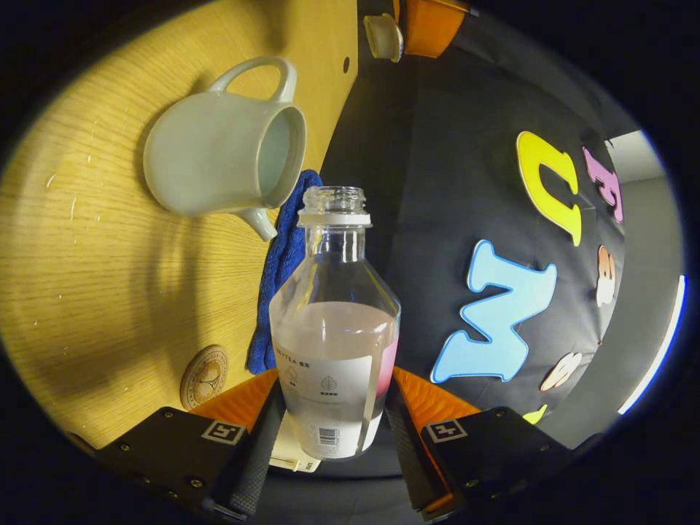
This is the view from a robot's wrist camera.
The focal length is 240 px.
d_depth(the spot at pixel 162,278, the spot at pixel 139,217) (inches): 1.1
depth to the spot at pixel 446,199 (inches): 17.1
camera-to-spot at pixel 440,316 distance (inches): 17.2
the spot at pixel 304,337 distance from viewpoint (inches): 3.0
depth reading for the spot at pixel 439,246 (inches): 17.1
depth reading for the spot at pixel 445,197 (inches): 17.1
